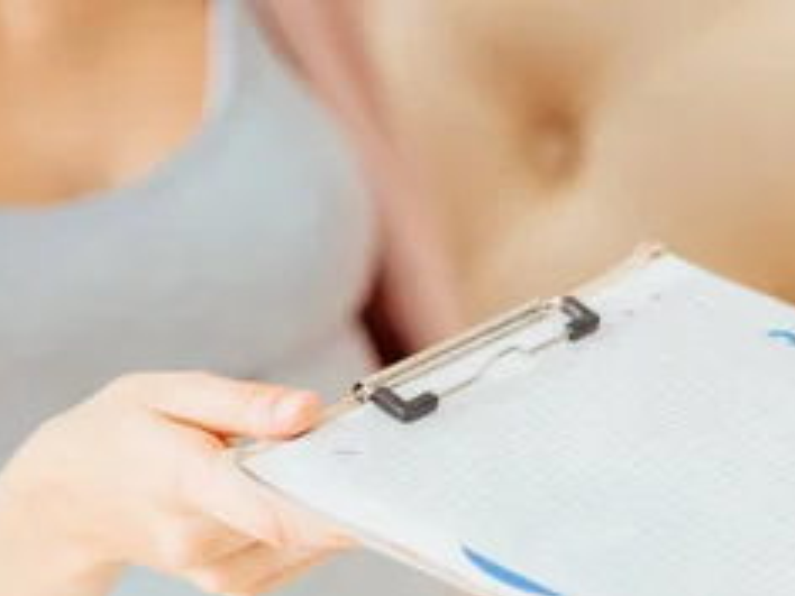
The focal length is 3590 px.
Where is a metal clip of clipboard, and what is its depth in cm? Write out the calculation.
Position in the image: (493, 345)
Opposite edges: (355, 402), (661, 254)
Apparent span = sqrt((661 - 355)^2 + (402 - 254)^2) = 340 px
Real span ≈ 11.2 cm
Depth = focal length * real span / apparent span = 3590 * 11.2 / 340 = 118.3 cm
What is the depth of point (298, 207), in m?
1.352
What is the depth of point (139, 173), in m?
1.339
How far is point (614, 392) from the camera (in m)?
1.152
